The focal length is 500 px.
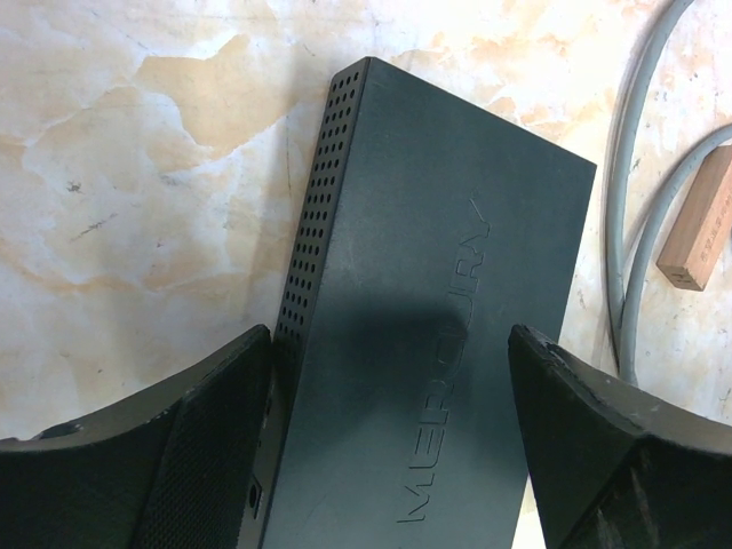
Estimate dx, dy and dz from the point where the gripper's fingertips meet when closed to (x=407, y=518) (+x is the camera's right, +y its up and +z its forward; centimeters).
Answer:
(0.6, -5.9, 0.8)

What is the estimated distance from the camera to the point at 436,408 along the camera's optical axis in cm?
15.7

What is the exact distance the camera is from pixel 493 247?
0.16 meters

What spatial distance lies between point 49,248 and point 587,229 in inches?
7.93

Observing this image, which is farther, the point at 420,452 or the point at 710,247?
the point at 710,247

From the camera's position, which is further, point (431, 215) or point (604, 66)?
point (604, 66)

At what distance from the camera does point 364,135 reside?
134 mm

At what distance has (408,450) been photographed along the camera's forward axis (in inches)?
6.04

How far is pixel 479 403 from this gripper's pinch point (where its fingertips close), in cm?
4.2

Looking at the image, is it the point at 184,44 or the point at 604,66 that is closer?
the point at 184,44

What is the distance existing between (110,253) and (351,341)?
6.9cm

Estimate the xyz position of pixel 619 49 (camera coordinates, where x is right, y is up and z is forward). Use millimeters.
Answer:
(114, 101, 215)

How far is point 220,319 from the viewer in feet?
0.49

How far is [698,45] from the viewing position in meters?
0.24

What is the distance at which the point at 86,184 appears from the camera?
0.13 meters

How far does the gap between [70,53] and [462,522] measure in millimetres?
181

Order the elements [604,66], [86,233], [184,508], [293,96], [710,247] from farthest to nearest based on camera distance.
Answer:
[710,247], [604,66], [293,96], [86,233], [184,508]

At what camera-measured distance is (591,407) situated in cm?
8.7

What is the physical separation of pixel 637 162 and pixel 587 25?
0.07 meters

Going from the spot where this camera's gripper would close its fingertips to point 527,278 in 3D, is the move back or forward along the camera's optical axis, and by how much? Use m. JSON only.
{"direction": "forward", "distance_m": 0.019}

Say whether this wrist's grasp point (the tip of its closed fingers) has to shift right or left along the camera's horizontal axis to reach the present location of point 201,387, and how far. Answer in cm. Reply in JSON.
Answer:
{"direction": "left", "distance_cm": 3.9}

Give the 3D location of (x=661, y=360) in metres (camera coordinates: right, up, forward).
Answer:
(0.159, -0.047, 0.257)

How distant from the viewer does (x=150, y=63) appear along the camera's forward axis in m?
0.13

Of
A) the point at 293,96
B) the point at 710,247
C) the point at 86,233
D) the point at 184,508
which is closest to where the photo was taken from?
the point at 184,508

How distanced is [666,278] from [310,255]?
8.06 inches

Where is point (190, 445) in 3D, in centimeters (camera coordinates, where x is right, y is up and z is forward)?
(-3.1, -3.0, 8.9)

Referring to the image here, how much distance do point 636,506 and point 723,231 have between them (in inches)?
9.17
